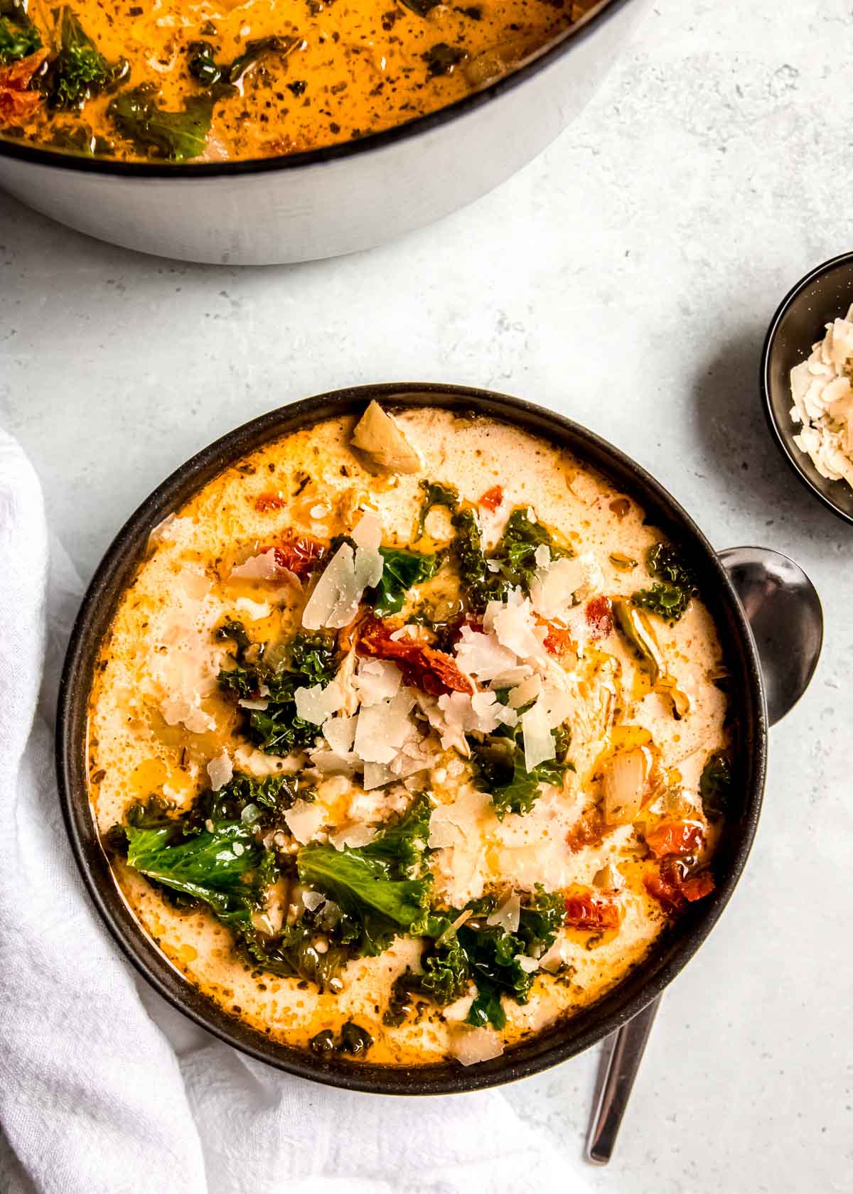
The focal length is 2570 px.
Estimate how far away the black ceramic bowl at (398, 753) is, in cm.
69.0
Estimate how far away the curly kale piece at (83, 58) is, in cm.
66.1
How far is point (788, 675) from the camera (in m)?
0.733
